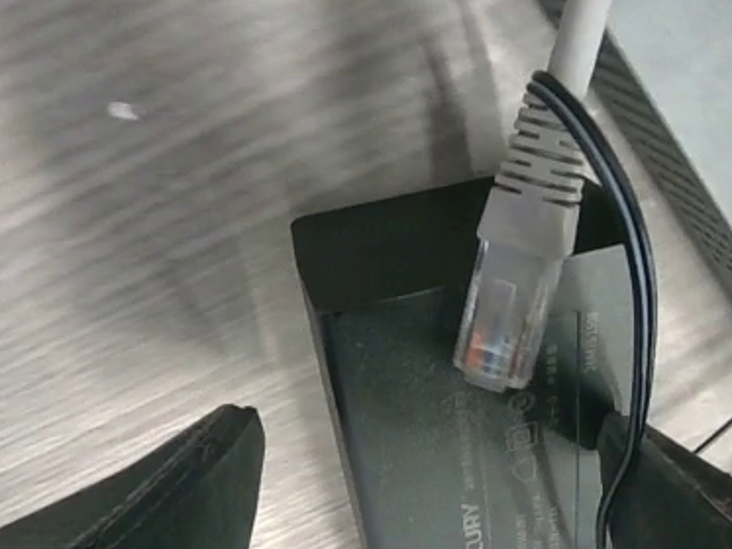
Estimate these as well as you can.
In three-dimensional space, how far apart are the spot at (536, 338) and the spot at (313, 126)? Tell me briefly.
The distance is about 0.058 meters.
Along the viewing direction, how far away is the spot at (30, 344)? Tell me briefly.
Approximately 0.154 meters.
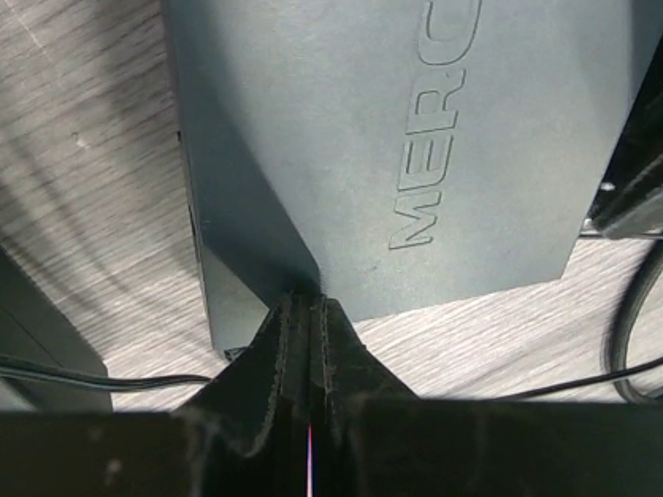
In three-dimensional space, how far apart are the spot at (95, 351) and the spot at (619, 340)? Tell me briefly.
The distance is about 0.206 meters.
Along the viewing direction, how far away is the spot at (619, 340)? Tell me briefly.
Approximately 0.262 meters.
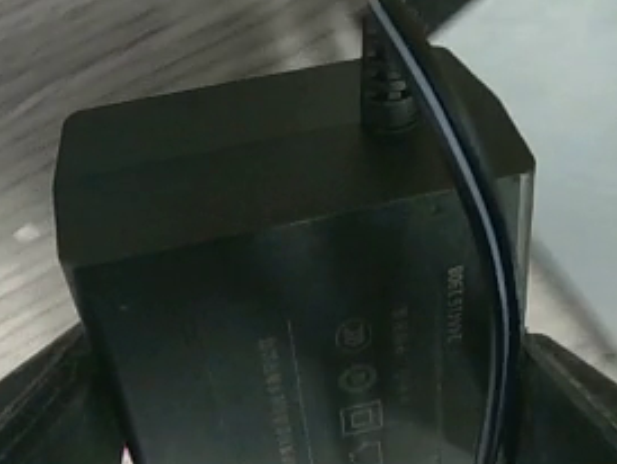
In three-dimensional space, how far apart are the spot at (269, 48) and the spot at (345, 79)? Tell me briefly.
The distance is about 0.035 meters.
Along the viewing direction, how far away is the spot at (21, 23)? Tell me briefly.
Approximately 0.145 meters.
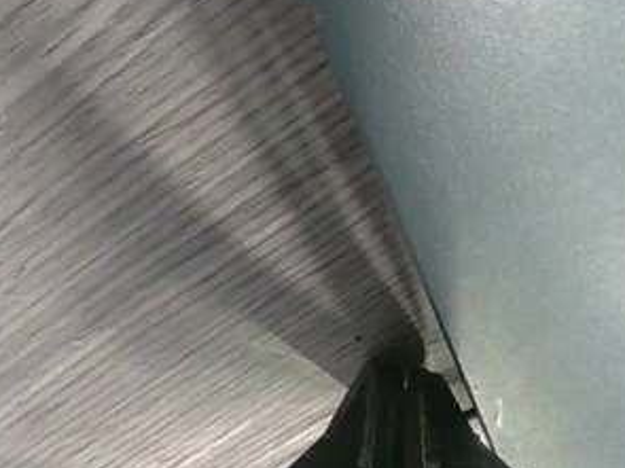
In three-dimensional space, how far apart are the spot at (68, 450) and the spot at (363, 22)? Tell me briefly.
The distance is about 0.096 meters.
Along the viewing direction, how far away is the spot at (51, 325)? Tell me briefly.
Approximately 0.126 meters.
